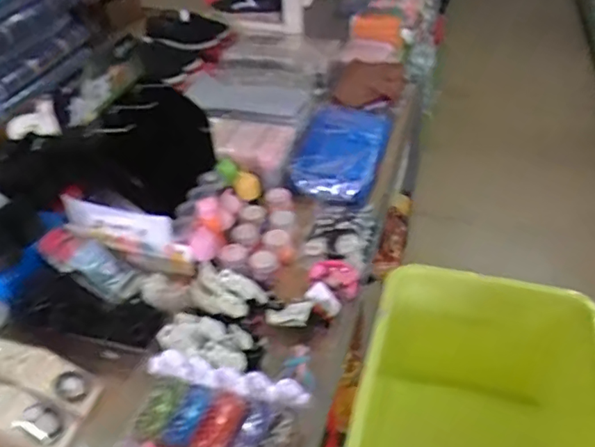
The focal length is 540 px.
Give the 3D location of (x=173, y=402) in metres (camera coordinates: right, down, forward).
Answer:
(-0.216, 0.311, 0.951)

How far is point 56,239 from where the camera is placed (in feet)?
3.847

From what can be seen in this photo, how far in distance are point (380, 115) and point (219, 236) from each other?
2.312 feet

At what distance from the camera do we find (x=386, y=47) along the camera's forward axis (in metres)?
2.276

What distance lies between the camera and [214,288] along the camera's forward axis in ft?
3.575

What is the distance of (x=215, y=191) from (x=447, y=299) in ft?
1.862

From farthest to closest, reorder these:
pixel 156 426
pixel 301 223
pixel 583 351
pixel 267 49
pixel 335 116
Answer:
1. pixel 267 49
2. pixel 335 116
3. pixel 301 223
4. pixel 583 351
5. pixel 156 426

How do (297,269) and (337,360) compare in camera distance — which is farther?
(297,269)

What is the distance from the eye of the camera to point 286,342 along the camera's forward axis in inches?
40.42

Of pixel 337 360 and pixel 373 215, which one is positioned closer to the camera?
pixel 337 360

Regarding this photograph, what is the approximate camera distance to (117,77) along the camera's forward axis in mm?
1214

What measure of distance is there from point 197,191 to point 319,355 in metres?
0.519

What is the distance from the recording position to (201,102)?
1597 mm

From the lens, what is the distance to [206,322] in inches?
40.55

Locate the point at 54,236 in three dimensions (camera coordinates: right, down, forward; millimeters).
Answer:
(-524, 28, 1187)

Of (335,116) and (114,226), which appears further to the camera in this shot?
(335,116)

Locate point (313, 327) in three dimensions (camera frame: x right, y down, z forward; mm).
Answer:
(30, 198, 1032)

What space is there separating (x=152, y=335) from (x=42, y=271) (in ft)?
0.891

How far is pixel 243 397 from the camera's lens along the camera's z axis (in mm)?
909

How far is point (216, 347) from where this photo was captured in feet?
3.234

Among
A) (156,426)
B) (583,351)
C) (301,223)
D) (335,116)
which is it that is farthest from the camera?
(335,116)

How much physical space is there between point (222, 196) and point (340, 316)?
1.388ft

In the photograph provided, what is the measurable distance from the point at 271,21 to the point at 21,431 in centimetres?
165.6
